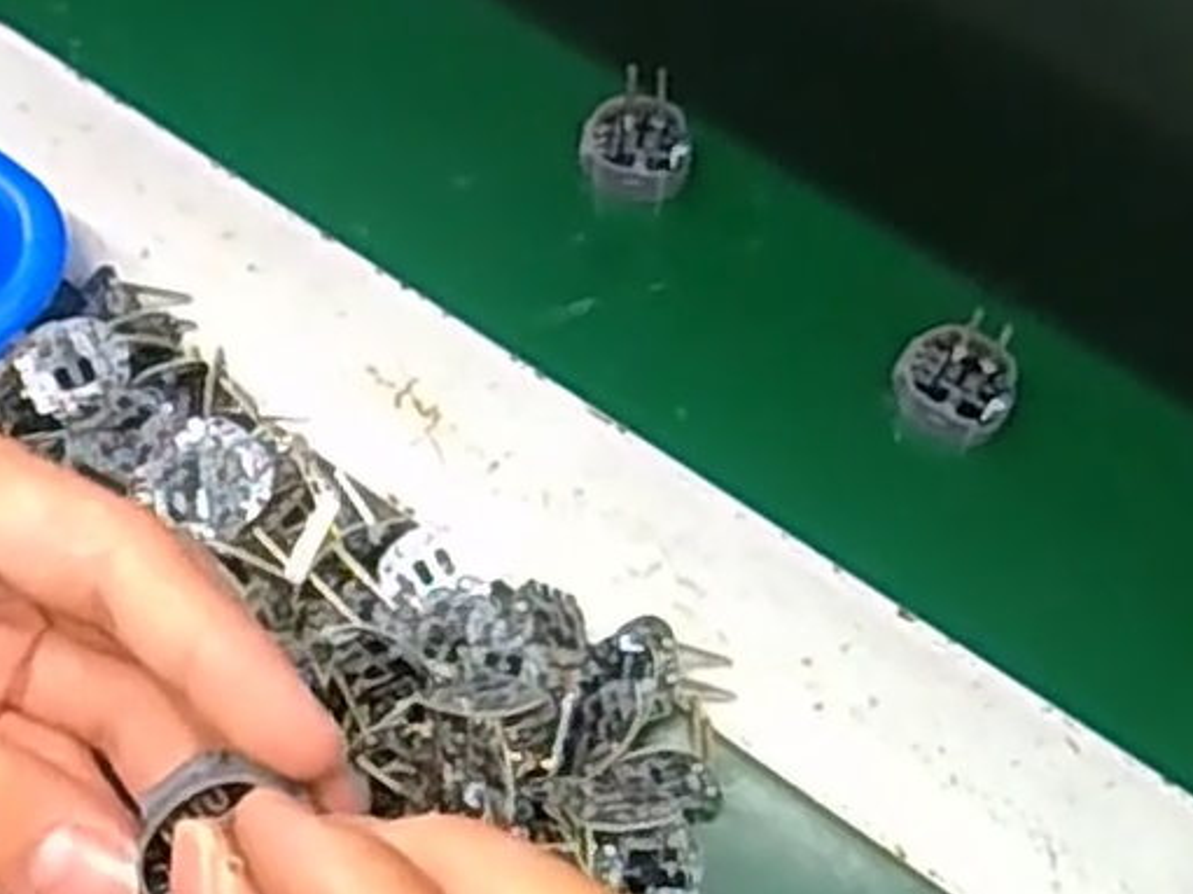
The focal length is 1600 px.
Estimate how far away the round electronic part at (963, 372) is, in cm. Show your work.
Endpoints: (977, 310), (976, 447)
True span ≈ 3.4 cm
Span in the image = √((977 − 976)² + (447 − 310)²) = 137 px
Distance = focal length × true span / span in the image = 1600 × 3.4 / 137 = 39.7 cm
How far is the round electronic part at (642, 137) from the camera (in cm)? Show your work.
Endpoints: (635, 66), (635, 205)
True span ≈ 3.8 cm
Span in the image = 205 − 66 = 139 px
Distance = focal length × true span / span in the image = 1600 × 3.8 / 139 = 43.7 cm
